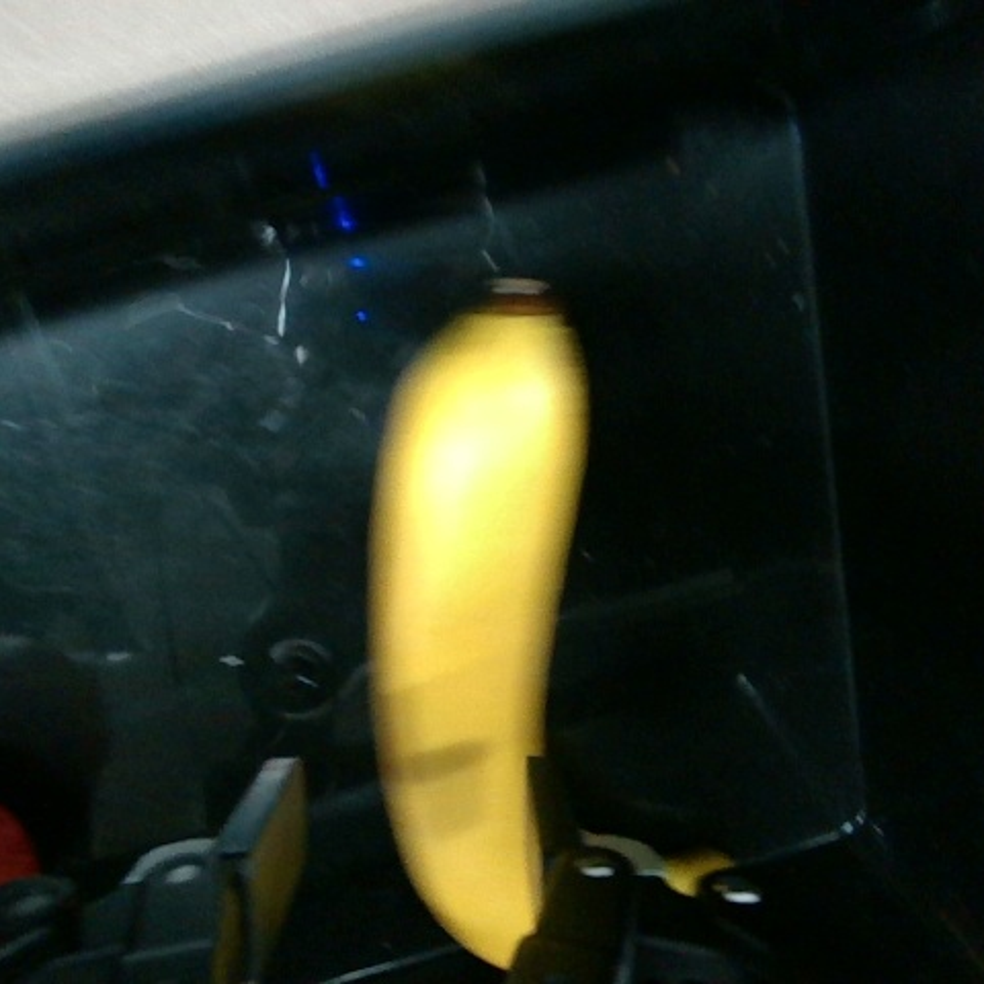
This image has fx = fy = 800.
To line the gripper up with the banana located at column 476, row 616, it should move 0.013 m to the right and 0.038 m up.
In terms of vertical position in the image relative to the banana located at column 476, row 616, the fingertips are further down.
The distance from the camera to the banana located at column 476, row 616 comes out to 0.168 m.
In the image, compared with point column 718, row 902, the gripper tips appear higher.
